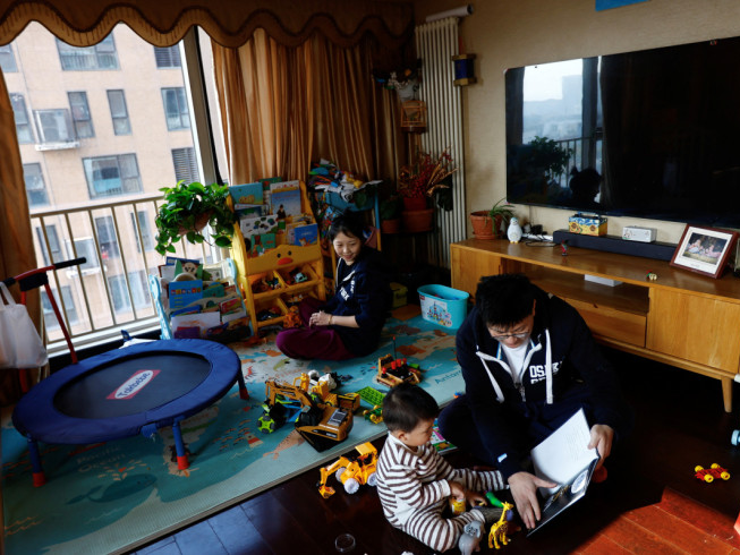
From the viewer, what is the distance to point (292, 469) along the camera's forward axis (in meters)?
2.30

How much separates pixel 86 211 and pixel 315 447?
2434 millimetres

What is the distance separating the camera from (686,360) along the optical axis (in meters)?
2.64

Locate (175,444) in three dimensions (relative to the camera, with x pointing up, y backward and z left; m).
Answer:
(-0.77, -2.50, 0.90)

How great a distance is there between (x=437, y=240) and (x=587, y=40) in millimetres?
1899

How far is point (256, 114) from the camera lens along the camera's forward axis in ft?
12.7

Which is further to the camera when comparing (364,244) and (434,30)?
(434,30)

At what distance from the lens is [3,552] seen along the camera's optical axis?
6.42 feet

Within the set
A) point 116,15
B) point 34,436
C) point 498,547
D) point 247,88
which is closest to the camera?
point 498,547

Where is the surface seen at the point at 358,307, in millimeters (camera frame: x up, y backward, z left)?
(-181, -3274, 68)

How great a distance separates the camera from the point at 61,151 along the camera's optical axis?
385cm

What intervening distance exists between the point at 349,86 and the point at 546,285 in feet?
7.10

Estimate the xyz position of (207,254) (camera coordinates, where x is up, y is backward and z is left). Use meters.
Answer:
(0.18, -4.30, 1.28)

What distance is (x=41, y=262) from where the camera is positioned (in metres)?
3.89

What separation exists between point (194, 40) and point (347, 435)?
2.82m

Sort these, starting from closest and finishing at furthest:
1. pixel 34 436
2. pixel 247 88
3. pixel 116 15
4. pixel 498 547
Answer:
pixel 498 547 → pixel 34 436 → pixel 116 15 → pixel 247 88

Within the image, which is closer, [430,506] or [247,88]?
[430,506]

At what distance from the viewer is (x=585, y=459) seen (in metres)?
1.77

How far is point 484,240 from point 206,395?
2.26 meters

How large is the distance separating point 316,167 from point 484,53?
146 centimetres

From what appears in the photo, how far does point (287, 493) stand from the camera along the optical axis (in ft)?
7.12

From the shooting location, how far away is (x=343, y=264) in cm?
338

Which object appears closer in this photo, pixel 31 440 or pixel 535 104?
pixel 31 440
